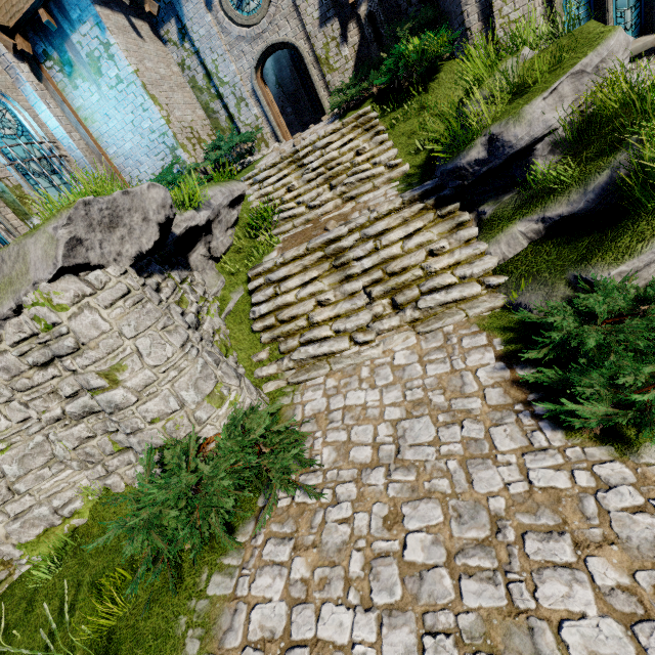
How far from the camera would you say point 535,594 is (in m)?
2.70

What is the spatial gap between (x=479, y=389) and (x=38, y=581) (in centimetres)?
707

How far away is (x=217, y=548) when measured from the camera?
413 cm

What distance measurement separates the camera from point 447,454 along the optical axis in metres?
3.97

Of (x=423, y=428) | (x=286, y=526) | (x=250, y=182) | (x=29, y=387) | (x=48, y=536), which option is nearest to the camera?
(x=286, y=526)

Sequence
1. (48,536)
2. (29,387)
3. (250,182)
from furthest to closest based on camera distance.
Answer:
(250,182) → (48,536) → (29,387)

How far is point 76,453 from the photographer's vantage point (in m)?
5.34

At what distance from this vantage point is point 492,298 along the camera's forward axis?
542cm

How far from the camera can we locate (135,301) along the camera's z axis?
482 centimetres

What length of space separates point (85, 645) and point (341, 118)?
13.0 meters

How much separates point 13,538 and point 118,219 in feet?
17.7

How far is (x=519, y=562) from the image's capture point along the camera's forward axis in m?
2.91

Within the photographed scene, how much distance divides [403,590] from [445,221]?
5.86m

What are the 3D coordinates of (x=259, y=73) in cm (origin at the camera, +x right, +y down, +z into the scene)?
(-252, -941, 1212)

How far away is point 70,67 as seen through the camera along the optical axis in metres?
10.3

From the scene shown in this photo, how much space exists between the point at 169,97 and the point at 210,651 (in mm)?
14473

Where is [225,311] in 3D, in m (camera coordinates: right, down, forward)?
(-2.34, -0.36, 7.52)

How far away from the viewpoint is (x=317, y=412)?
17.6 feet

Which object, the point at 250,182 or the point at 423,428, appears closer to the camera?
the point at 423,428

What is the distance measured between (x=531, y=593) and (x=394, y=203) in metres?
6.42

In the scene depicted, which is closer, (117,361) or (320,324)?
(117,361)

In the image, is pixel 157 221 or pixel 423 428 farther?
pixel 157 221

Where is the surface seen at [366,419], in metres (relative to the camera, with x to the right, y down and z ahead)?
(0.59, 1.36, 4.88)
